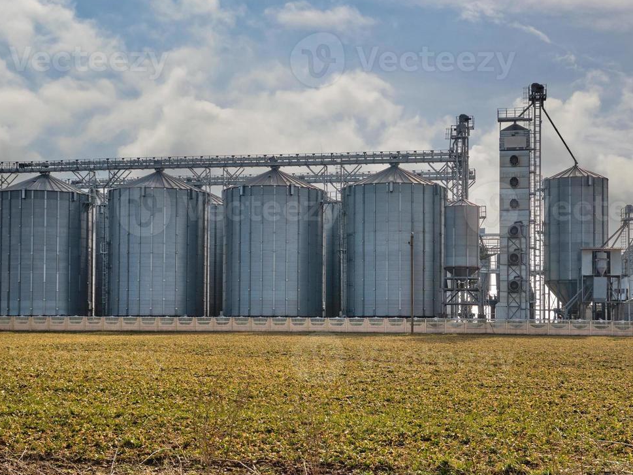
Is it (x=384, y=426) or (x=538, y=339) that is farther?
(x=538, y=339)

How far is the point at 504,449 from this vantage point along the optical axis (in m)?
14.3

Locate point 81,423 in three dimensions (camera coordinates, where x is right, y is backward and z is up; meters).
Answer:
(-4.84, -17.04, -3.85)

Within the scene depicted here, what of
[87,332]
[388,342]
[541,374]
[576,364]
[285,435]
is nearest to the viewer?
[285,435]

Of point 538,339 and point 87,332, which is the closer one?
point 538,339

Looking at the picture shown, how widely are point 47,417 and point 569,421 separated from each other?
37.0 ft

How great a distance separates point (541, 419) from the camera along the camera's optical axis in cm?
1749

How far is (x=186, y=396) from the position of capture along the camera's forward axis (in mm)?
20917

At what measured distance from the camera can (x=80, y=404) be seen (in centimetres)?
1972

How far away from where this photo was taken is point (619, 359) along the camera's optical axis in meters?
36.5

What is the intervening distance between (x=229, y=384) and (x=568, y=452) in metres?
12.1

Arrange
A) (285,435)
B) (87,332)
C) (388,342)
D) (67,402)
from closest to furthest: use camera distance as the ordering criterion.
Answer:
(285,435) < (67,402) < (388,342) < (87,332)

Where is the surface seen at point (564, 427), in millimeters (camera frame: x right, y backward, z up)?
(5121, -16457, -3928)

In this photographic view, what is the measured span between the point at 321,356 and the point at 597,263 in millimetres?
47627

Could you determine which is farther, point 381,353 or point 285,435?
point 381,353

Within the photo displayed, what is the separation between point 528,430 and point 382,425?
2925mm

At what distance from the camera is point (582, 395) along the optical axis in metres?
22.0

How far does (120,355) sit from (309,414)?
21.1 metres

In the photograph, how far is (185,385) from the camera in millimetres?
23717

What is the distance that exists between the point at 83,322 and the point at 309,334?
23198 millimetres

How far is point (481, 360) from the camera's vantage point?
34820 mm

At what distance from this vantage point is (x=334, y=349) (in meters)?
41.8

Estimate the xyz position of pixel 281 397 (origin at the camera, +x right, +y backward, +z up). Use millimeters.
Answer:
(-875, -20809, -4099)
